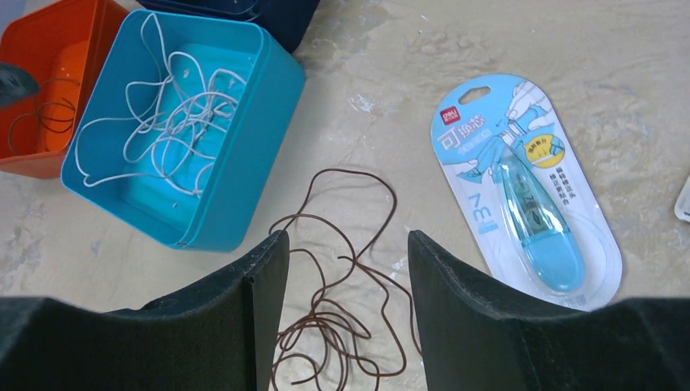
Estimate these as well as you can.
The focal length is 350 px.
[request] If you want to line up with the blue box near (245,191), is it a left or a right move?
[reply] left
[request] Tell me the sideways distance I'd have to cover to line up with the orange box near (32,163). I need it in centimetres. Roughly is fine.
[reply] 34 centimetres to the left
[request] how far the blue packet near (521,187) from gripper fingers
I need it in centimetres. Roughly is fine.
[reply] 12 centimetres
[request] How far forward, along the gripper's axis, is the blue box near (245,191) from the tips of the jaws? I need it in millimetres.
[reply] 106 millimetres
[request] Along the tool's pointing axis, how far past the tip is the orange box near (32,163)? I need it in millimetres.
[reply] 184 millimetres
